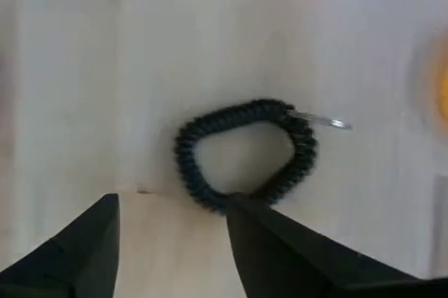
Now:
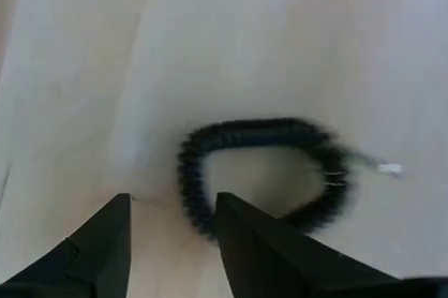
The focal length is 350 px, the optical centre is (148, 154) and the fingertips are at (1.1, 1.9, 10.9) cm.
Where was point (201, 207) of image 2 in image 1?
[199, 186]
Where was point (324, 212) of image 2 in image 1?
[300, 169]
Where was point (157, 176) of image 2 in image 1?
[158, 169]
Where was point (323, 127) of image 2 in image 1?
[285, 101]
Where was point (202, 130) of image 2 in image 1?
[188, 124]
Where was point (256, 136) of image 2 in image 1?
[234, 120]
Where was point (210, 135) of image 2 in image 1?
[195, 128]
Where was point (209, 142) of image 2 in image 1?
[196, 133]
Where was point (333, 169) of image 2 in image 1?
[299, 133]
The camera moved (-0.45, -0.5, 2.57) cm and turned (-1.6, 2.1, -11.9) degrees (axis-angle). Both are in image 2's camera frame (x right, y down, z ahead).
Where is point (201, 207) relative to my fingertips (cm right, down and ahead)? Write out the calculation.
Match in image 1: (199, 186)
Lens distortion: small
Corrected for the turn = (199, 186) rotated by (1.6, -2.1, 11.9) degrees = (179, 185)
Parallax in x = 179 - 201 = -22 px
Pixels from centre = 179 - 148 = 31 px
Depth = (focal length * move right - pixels from centre * move ahead) / parallax = (350 * (-0.45) - 31 * 2.57) / (-22) = (-157.5 - 79.67) / (-22) = -237.17 / (-22) = 10.8 cm
Right of the camera = (x - centre x) * depth / focal length = (201 - 148) * 10.8 / 350 = 1.6 cm
Down from the camera = (y - centre y) * depth / focal length = (207 - 154) * 10.8 / 350 = 1.6 cm
From the fingertips = (right, down, depth) - fingertips = (1.6, 1.6, 10.8) - (1.1, 1.9, 10.9) = (0.5, -0.3, -0.1) cm
If I closed now, would that point be between the fingertips? yes
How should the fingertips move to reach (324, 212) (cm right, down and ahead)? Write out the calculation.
Match in image 1: (300, 169)
Lens distortion: small
Corrected for the turn = (300, 169) rotated by (1.6, -2.1, 11.9) degrees = (280, 188)
Parallax in x = 280 - 324 = -44 px
Pixels from centre = 280 - 148 = 132 px
Depth = (focal length * move right - pixels from centre * move ahead) / parallax = (350 * (-0.45) - 132 * 2.57) / (-44) = (-157.5 - 339.24) / (-44) = -496.74 / (-44) = 11.3 cm
Right of the camera = (x - centre x) * depth / focal length = (324 - 148) * 11.3 / 350 = 5.7 cm
Down from the camera = (y - centre y) * depth / focal length = (212 - 154) * 11.3 / 350 = 1.9 cm
From the fingertips = (right, down, depth) - fingertips = (5.7, 1.9, 11.3) - (1.1, 1.9, 10.9) = (4.6, 0.0, 0.4) cm
If I closed now, would that point be between the fingertips? maybe
